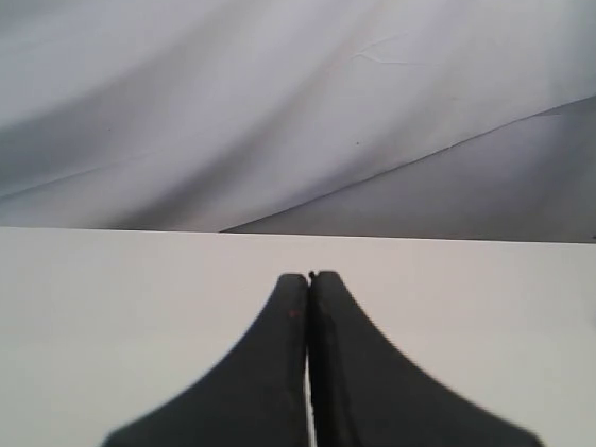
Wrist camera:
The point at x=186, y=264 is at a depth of 626 millimeters.
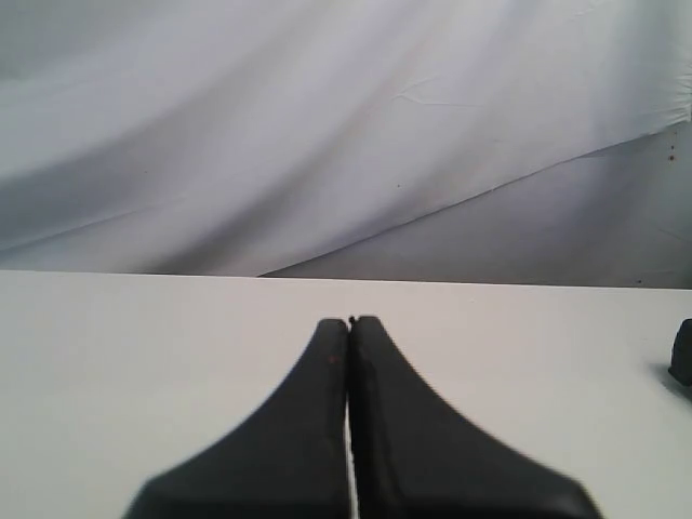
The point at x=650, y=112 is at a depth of 909 millimeters.
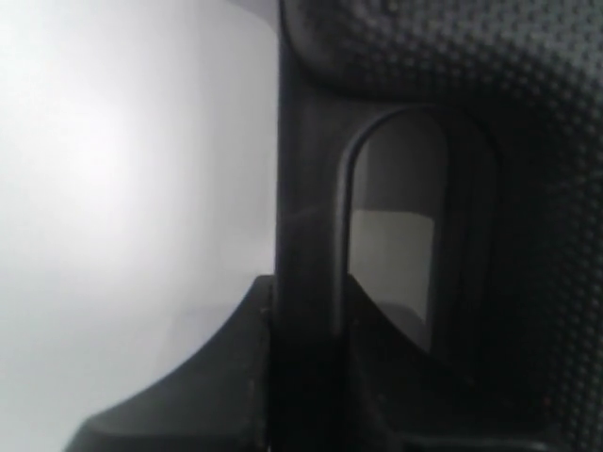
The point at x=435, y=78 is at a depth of 64 millimeters.
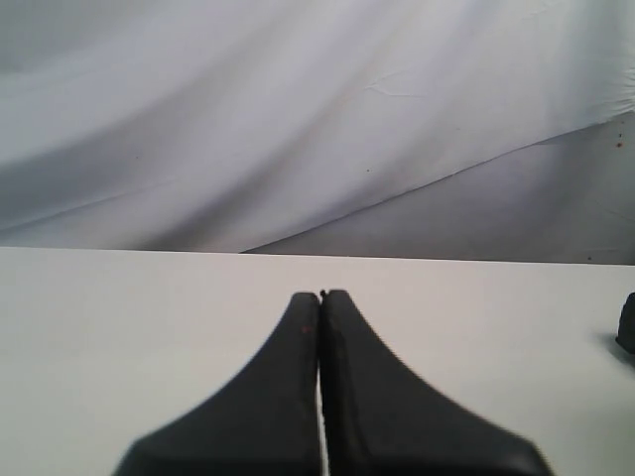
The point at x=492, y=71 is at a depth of 874 millimeters.
